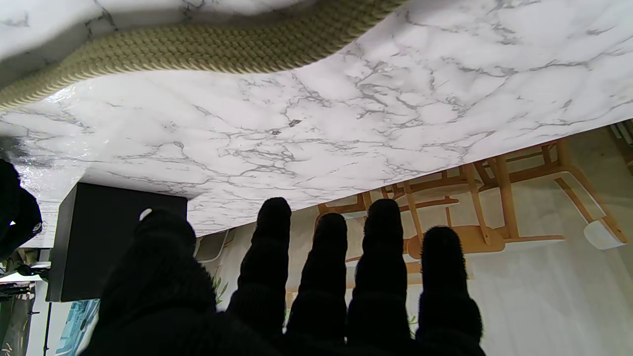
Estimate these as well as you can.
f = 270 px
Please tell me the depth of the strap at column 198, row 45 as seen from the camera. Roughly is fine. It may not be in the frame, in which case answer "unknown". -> 15 cm
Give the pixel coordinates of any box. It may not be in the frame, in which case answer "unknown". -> column 106, row 237
